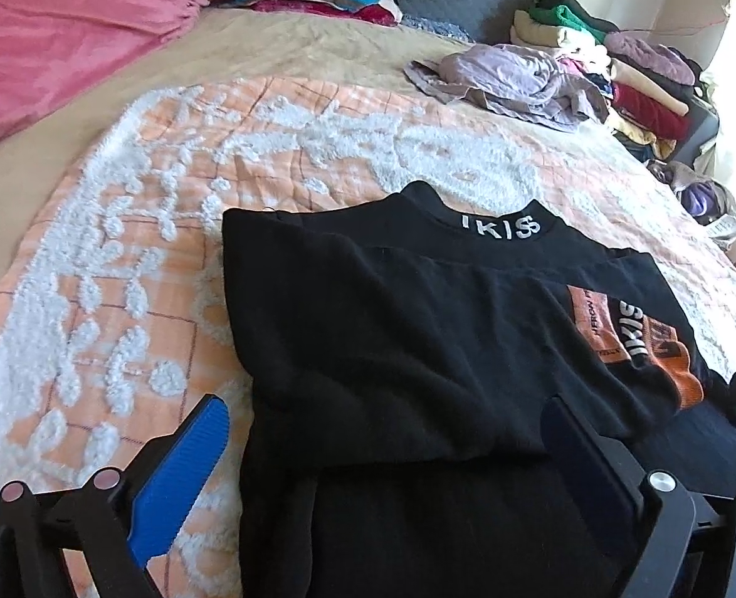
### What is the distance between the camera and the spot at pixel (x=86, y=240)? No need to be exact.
Approximately 21 cm.

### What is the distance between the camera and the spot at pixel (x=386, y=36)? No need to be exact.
Approximately 105 cm.

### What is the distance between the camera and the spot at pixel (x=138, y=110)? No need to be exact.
Approximately 33 cm.

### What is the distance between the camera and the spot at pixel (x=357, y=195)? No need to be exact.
Approximately 32 cm.

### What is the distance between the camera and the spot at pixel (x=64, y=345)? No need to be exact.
Approximately 17 cm.

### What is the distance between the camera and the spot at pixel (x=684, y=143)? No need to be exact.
Approximately 129 cm.

